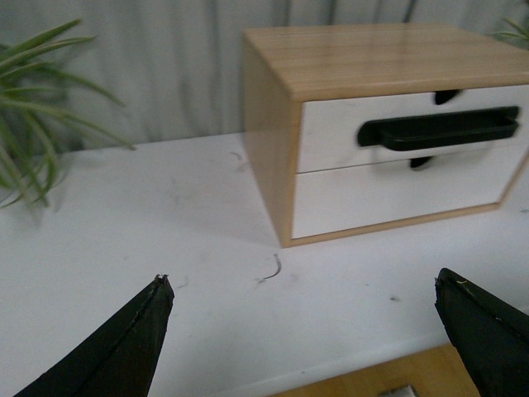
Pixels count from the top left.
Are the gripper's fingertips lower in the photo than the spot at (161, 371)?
No.
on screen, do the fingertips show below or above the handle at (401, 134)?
The fingertips appear below the handle at (401, 134) in the shot.
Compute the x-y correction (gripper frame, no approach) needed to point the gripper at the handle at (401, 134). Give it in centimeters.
The gripper should go 12.8 centimeters to the right and 3.5 centimeters down.
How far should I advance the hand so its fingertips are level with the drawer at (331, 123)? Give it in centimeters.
Something like 24.1 centimeters.
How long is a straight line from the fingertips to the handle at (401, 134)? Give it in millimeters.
It's 275 millimeters.
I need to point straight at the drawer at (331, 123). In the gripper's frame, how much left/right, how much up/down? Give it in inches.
To center the drawer at (331, 123) on the tool axis, the gripper moves 2.3 inches to the right and 1.0 inches down.
